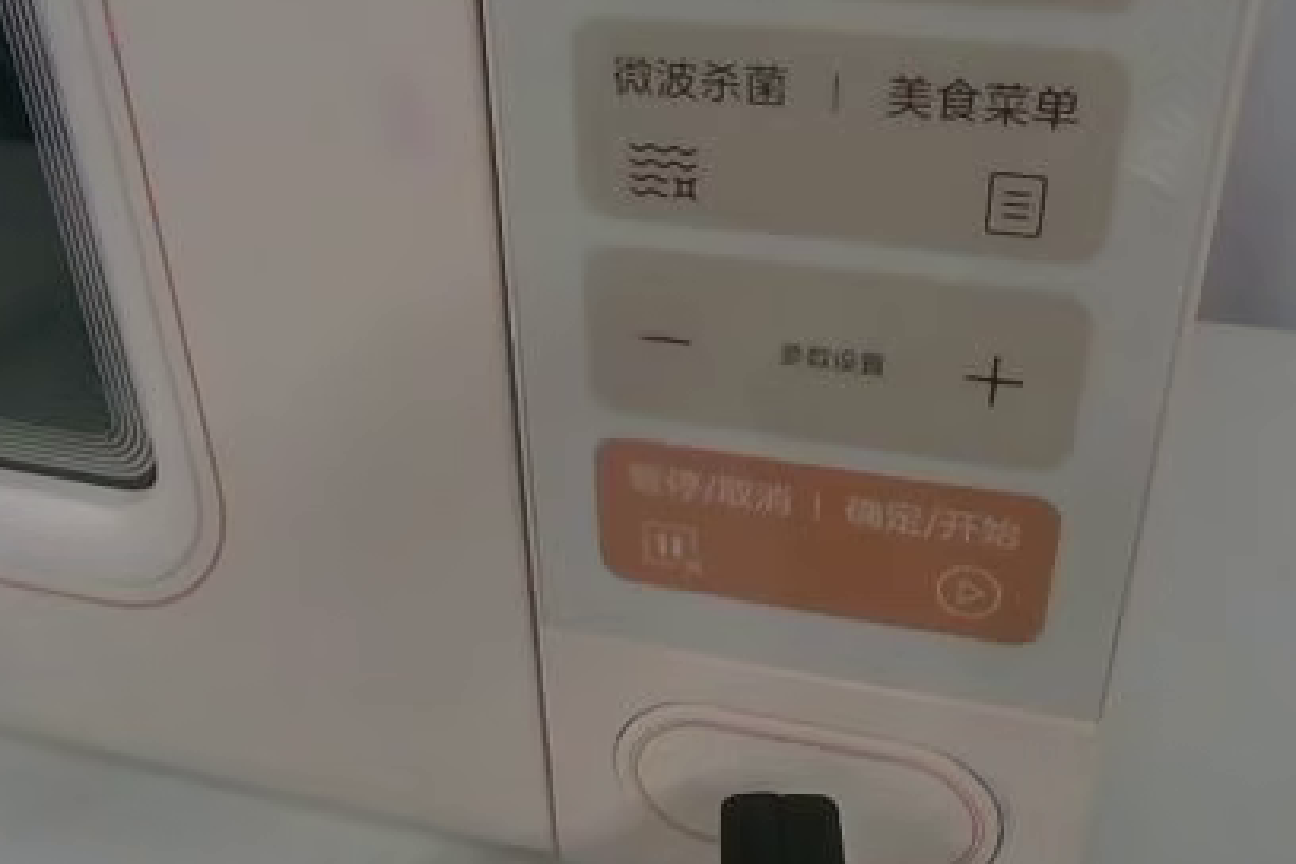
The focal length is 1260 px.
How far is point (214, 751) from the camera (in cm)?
21.9
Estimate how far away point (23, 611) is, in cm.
21.4
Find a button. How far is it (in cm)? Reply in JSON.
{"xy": [903, 814], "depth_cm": 18.0}
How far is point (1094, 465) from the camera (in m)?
0.145
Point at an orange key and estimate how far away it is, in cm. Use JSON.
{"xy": [798, 541], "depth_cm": 16.0}
